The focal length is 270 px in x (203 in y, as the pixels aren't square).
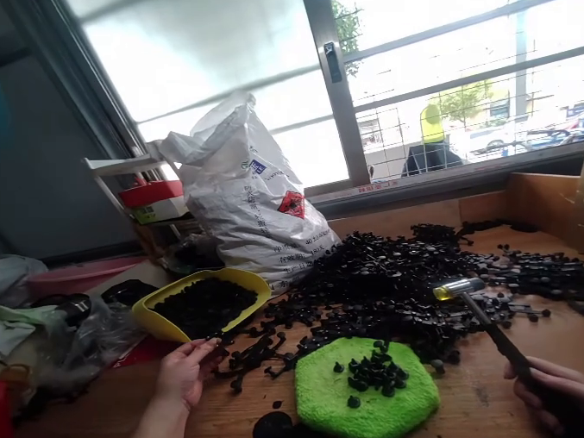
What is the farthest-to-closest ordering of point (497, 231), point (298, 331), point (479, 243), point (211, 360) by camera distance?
point (497, 231), point (479, 243), point (298, 331), point (211, 360)

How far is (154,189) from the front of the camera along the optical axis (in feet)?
2.707

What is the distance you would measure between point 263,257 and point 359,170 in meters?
0.514

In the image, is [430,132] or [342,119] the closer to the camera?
[342,119]

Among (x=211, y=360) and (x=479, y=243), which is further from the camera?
(x=479, y=243)

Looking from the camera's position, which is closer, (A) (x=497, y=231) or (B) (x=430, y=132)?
(A) (x=497, y=231)

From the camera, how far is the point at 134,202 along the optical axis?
832mm

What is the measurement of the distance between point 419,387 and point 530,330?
244mm

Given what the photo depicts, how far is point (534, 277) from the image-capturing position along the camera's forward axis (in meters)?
0.473

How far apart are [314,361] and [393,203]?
2.459 ft

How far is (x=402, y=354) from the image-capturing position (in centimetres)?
35.7

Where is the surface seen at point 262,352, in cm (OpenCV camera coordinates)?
(-5.7, 33.3, 46.2)

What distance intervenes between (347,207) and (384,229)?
0.169 meters

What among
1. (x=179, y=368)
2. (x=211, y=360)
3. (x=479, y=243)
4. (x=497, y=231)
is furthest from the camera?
(x=497, y=231)

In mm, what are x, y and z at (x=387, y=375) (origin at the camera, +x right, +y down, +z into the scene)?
(127, 275, 314)

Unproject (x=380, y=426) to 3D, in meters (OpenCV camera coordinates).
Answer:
(0.097, 0.303, 0.248)

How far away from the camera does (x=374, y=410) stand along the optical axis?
0.891ft

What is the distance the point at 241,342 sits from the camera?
49.4 cm

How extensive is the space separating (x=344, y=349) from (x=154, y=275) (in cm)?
70.6

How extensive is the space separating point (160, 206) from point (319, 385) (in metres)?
0.740

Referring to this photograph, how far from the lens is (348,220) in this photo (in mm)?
975

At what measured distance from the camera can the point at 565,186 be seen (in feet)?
2.210

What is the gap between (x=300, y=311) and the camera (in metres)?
0.567
